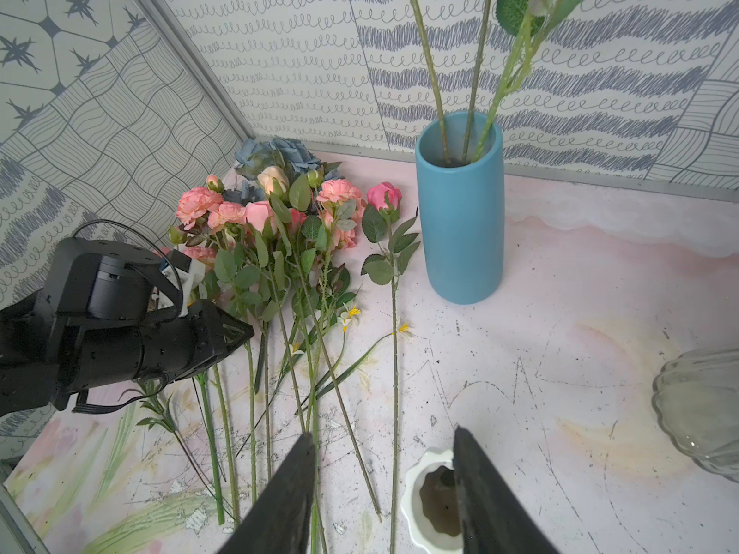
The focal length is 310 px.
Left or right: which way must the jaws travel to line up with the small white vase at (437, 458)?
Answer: Right.
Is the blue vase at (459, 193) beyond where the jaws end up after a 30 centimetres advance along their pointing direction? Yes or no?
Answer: No.
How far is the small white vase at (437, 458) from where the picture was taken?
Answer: About 18.9 centimetres.
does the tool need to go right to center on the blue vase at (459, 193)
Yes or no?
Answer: Yes.
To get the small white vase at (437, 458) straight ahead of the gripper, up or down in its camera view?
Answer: Down.
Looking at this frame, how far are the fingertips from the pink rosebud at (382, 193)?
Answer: About 41.9 centimetres.
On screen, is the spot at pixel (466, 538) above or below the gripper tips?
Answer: Below.
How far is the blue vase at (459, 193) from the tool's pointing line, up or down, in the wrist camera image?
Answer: Up: 2.7 centimetres.
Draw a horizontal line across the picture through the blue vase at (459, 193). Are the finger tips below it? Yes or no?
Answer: Yes.
